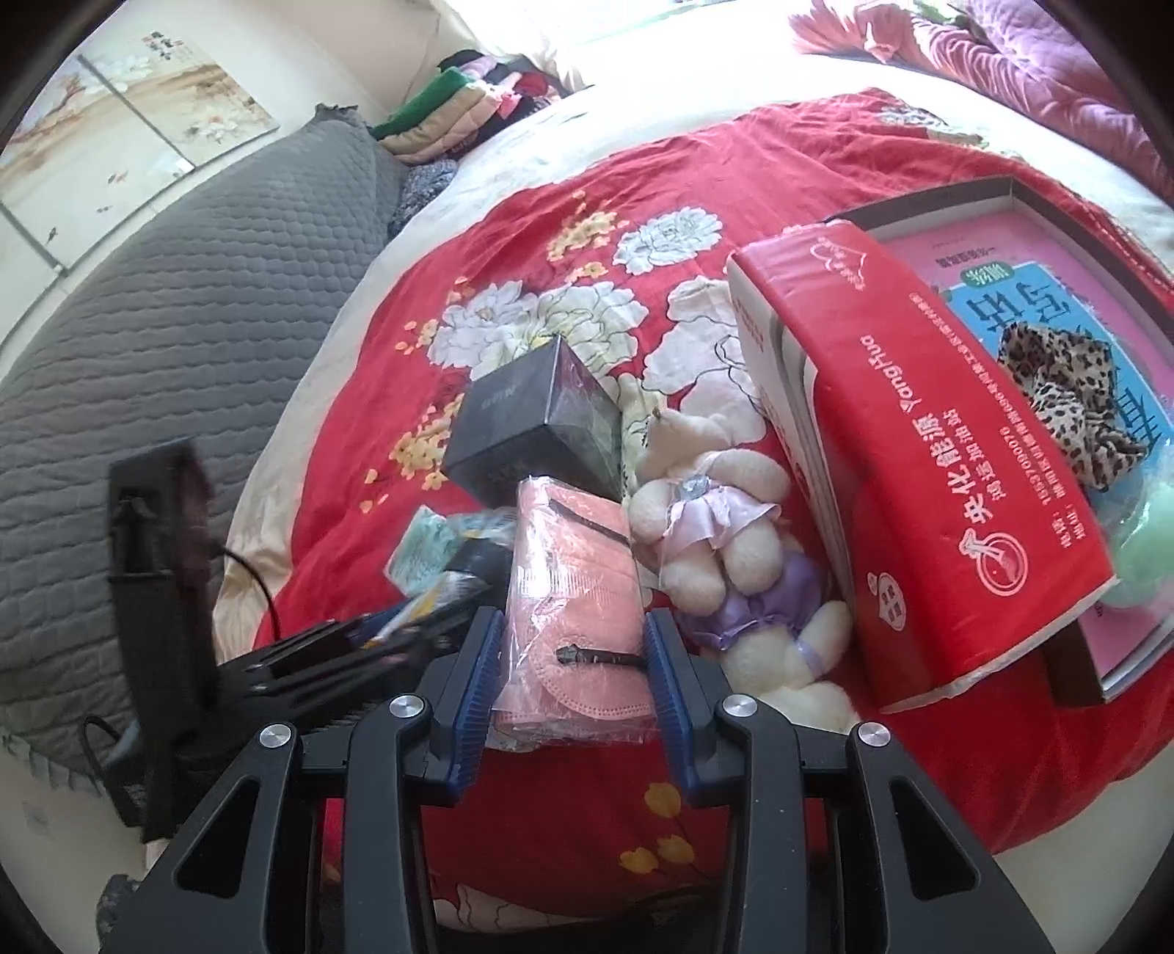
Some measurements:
Q1. Give me the width of the pink pack @ (577, 684), please. In mm, please.
A1. 37 mm.

Q2. The box @ (540, 415) or the red carton @ (955, 521), farther from camera?
A2. The box.

Q3. Depth of the plush bear @ (687, 461) from the viewer in mm?
A3. 196 mm.

